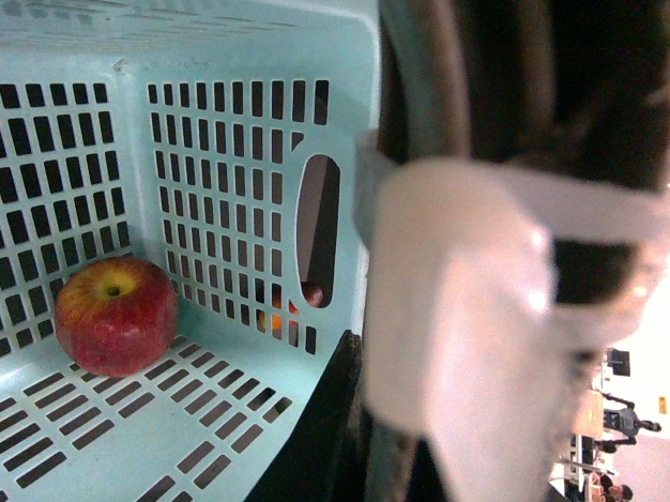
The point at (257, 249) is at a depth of 0.289 m.
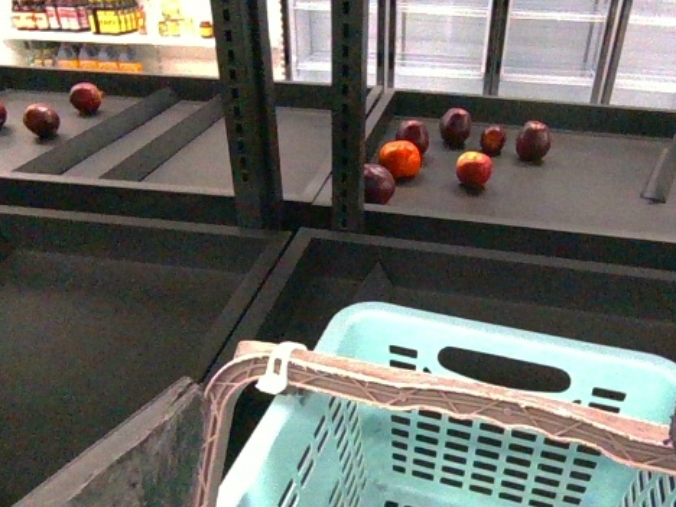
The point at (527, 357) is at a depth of 0.456 m.
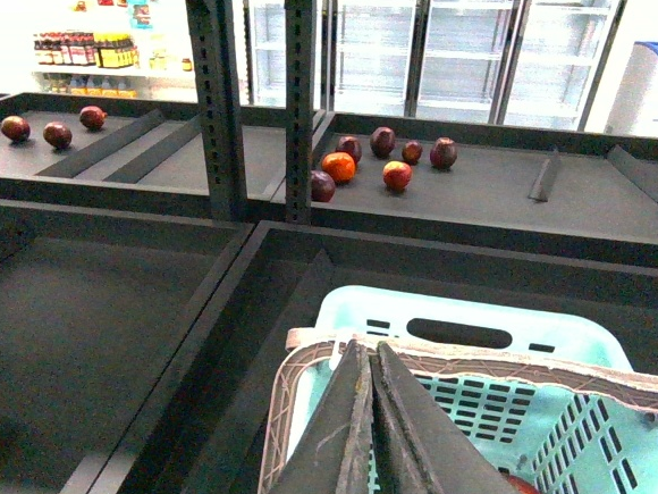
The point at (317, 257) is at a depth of 0.852 m.
